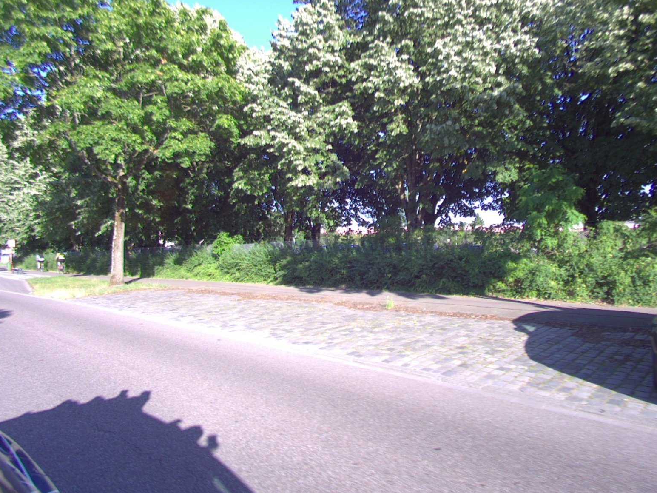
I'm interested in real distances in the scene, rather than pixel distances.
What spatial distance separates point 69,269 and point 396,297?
34.9m

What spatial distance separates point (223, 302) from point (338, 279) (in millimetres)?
4348

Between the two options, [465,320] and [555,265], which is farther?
[555,265]

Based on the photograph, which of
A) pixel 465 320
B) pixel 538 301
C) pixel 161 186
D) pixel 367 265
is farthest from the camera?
pixel 161 186

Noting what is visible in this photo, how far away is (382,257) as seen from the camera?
1585cm

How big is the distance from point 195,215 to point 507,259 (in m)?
18.4

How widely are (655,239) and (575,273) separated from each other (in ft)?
6.78

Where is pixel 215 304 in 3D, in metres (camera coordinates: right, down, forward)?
(-3.68, 1.86, 14.17)

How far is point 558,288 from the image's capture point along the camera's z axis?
10974mm

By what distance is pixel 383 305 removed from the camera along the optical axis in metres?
12.1

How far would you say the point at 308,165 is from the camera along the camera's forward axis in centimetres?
1563

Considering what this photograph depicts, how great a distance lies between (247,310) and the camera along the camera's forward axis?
1253cm

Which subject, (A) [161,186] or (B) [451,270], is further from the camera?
(A) [161,186]

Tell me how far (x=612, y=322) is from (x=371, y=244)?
31.2 feet

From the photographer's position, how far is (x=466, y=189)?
25.2 m

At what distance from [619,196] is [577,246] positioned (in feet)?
28.0

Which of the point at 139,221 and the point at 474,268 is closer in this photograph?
the point at 474,268

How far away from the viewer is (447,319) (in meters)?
9.63

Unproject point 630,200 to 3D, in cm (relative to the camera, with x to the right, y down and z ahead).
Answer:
(1059, -155, 1428)

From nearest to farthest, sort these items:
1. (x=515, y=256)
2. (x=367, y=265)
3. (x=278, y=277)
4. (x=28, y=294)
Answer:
(x=515, y=256) → (x=367, y=265) → (x=278, y=277) → (x=28, y=294)

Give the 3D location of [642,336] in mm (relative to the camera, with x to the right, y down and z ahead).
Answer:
(5420, 1507, 7037)

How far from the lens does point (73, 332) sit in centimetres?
956

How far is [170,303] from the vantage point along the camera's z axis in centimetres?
1492
